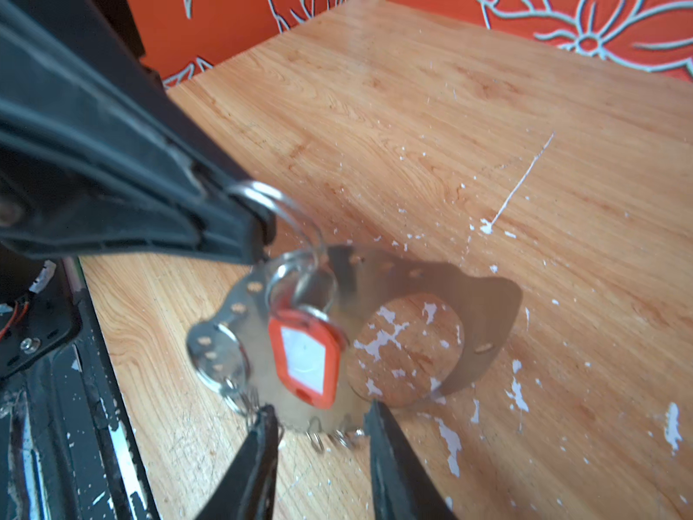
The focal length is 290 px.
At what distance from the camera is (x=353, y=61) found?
0.507 meters

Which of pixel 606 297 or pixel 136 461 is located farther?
pixel 606 297

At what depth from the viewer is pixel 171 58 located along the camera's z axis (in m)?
0.529

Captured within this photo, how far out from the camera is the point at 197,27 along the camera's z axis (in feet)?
1.748

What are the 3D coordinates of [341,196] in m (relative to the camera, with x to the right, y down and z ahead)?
(-0.007, -0.069, 0.337)

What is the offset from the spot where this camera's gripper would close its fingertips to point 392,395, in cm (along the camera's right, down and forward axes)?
(4.0, 4.6, 12.8)

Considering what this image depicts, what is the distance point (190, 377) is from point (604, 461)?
298mm

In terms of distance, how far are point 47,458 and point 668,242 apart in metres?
0.546

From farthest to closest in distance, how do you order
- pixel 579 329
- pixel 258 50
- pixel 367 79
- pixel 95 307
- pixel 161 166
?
pixel 258 50 → pixel 367 79 → pixel 95 307 → pixel 579 329 → pixel 161 166

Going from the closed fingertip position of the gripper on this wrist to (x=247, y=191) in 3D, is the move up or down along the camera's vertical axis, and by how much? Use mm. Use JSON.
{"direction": "up", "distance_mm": 62}

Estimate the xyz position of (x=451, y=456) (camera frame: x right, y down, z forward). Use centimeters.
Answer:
(7.0, 12.3, 20.3)

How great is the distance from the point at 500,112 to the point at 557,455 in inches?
14.41

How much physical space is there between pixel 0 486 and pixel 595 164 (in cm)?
60.3

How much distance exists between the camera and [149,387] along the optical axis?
0.233 metres

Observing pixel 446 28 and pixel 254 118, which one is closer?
pixel 254 118

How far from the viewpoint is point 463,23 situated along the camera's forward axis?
1.816ft

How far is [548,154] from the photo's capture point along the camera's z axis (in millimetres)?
352

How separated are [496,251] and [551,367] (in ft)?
0.331

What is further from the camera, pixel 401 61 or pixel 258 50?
pixel 258 50

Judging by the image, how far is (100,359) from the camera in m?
0.251

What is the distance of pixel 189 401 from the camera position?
227 mm

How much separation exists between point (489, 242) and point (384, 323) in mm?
131

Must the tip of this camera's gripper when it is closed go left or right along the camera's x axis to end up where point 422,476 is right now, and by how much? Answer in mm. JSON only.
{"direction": "right", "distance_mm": 24}

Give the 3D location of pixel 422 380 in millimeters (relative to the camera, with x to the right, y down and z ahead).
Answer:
(57, 86, 229)

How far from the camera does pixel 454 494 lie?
0.193 metres

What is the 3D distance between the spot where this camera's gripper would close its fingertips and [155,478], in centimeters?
19.3

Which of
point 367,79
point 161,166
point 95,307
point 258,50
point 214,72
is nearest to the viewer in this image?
point 161,166
